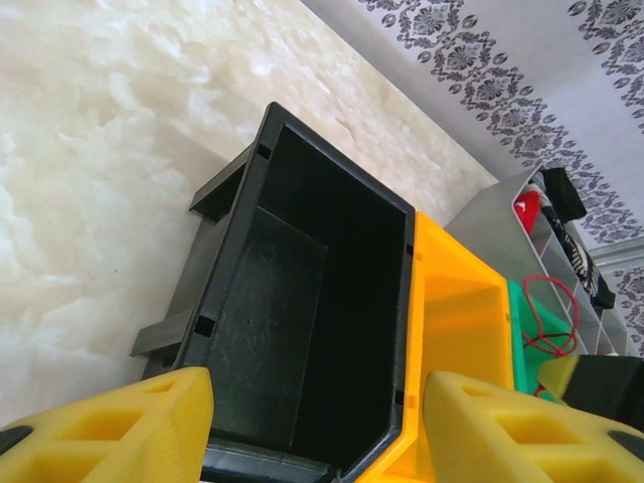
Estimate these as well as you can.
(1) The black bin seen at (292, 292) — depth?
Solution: Estimated at 27.5 cm.
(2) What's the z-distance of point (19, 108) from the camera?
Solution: 20.1 cm from the camera.
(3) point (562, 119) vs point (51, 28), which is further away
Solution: It's point (562, 119).
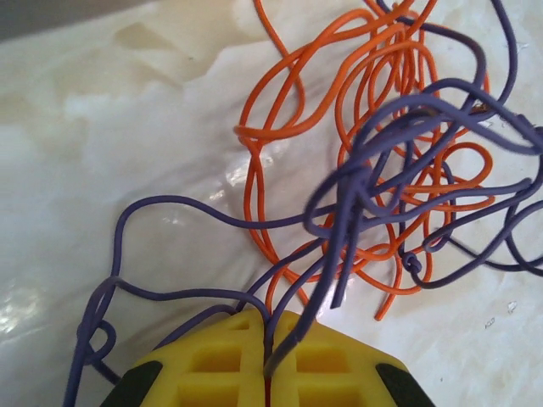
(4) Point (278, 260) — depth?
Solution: Estimated at 9.9 cm.
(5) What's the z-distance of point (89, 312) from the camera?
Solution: 7.9 cm from the camera.
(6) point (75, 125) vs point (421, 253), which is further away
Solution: It's point (421, 253).
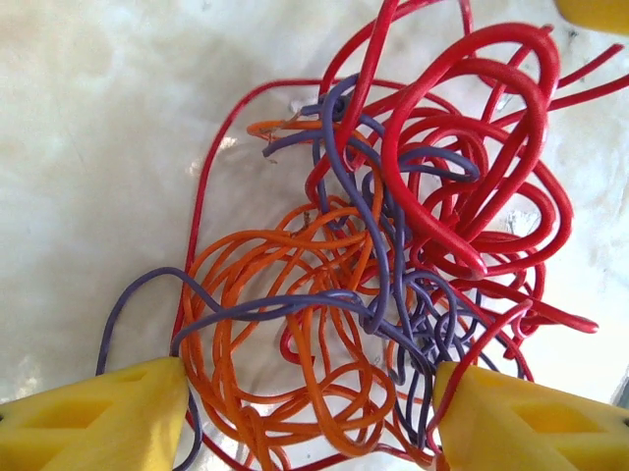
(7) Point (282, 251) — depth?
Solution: Estimated at 9.8 cm.
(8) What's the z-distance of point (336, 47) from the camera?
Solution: 11.6 cm from the camera.
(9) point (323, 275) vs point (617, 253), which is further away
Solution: It's point (617, 253).
